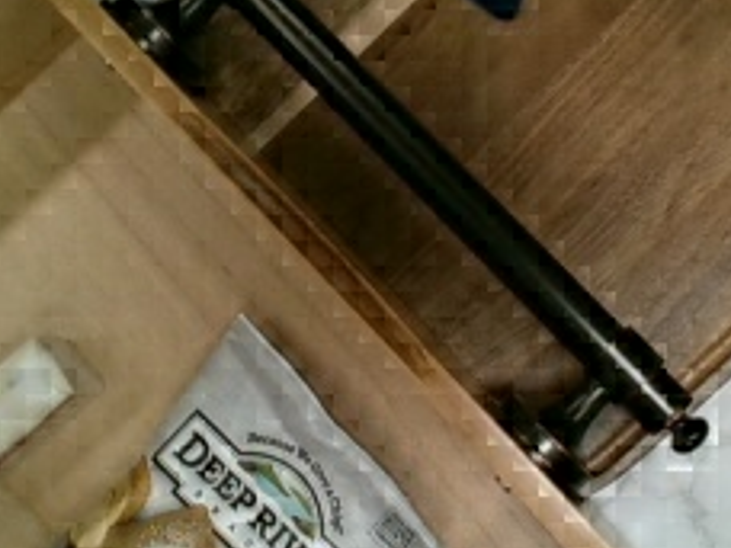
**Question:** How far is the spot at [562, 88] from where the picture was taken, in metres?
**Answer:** Roughly 0.445 metres

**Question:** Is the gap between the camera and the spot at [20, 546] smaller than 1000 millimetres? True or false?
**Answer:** True

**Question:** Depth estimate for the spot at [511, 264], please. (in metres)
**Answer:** Roughly 0.372 metres

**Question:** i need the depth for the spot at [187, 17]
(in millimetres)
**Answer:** Roughly 400 millimetres

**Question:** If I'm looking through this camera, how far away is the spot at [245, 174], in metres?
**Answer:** Roughly 0.379 metres

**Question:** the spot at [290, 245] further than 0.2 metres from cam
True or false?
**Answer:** True

